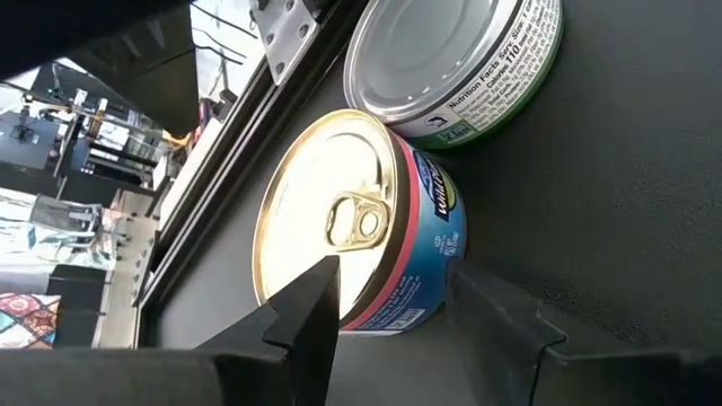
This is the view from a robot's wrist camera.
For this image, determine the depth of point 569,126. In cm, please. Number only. 10.3
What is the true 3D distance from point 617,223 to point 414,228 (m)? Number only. 0.050
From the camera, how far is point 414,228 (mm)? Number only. 105
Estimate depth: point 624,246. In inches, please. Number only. 3.4
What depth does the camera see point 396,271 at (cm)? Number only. 10.5
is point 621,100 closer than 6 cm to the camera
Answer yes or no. No
